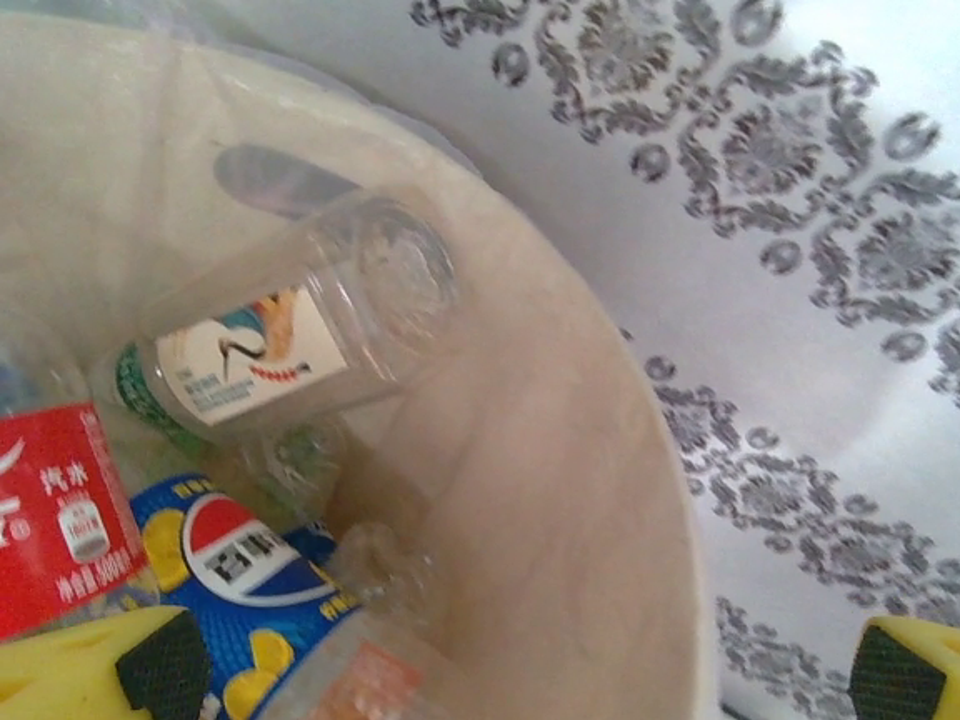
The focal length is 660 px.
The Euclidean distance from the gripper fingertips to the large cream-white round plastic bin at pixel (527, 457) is 14 cm.
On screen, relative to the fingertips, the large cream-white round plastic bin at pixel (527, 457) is higher.
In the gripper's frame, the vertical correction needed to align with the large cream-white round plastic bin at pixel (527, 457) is 5 cm down.
